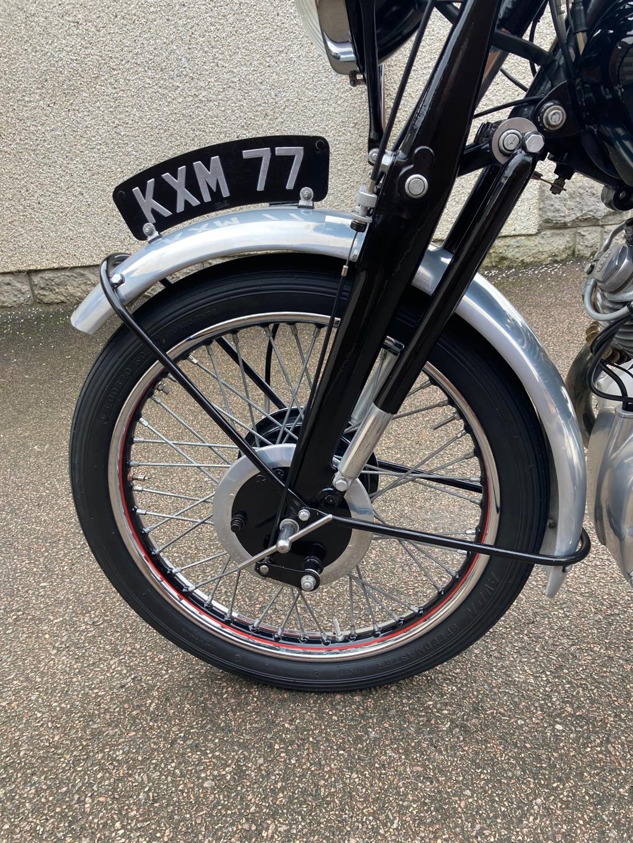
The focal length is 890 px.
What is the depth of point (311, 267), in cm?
116.1
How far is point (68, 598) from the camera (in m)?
1.614
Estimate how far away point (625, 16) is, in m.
1.036
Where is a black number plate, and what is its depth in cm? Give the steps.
Pixel: (224, 180)
Edge pixels: (116, 204), (328, 155)
Apparent span = √((328 − 116)² + (204 − 155)²) = 218 px
Real span ≈ 27.6 cm
Distance from the camera = focal length × real span ÷ apparent span = 890 × 27.6 ÷ 218 = 112.7 cm
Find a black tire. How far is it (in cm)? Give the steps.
Pixel: (310, 296)
Edge pixels: (87, 384), (536, 549)
Apparent span = √((536 − 87)² + (549 − 384)²) = 478 px
Real span ≈ 64.2 cm
Distance from the camera = focal length × real span ÷ apparent span = 890 × 64.2 ÷ 478 = 119.5 cm
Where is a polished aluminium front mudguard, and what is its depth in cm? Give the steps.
Pixel: (426, 278)
Edge pixels: (185, 227), (578, 430)
Apparent span = √((578 − 185)² + (430 − 227)²) = 442 px
Real span ≈ 56.2 cm
Distance from the camera = focal length × real span ÷ apparent span = 890 × 56.2 ÷ 442 = 113.2 cm
